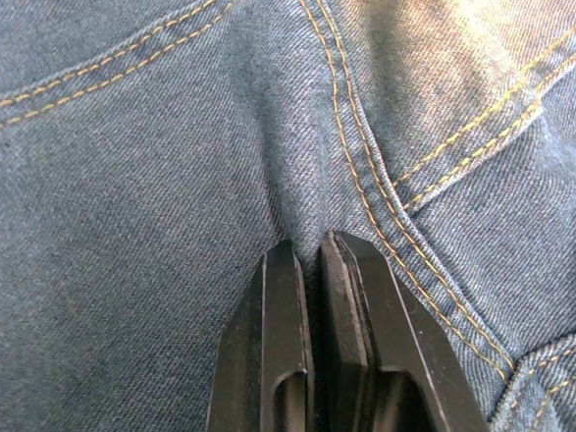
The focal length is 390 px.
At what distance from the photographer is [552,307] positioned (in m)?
0.095

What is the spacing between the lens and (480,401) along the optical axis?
3.31 inches

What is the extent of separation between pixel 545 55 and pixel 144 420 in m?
0.149

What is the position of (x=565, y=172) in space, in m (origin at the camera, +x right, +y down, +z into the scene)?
(0.075, -0.012, 0.102)

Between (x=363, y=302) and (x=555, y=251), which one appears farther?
(x=555, y=251)

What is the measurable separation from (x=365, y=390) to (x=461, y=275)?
4.8 centimetres

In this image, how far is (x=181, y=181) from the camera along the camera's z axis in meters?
0.100

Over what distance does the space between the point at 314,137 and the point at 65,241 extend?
2.60 inches

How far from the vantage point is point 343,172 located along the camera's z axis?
0.328 feet

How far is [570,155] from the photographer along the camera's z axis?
107mm

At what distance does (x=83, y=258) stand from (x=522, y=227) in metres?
0.110

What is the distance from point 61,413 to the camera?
8.2 centimetres

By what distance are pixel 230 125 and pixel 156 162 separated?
2.2 centimetres

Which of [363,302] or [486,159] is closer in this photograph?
[363,302]

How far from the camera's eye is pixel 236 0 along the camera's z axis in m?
0.109

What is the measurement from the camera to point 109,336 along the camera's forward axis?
0.288 ft

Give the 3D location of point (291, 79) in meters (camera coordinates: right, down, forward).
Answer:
(0.001, -0.036, 0.100)

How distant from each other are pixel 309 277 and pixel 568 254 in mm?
68

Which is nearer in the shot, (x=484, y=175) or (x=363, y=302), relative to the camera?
(x=363, y=302)

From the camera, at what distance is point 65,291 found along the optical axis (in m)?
0.089

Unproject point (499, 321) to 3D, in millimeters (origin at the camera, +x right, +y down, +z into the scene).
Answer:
(52, 26, 93)
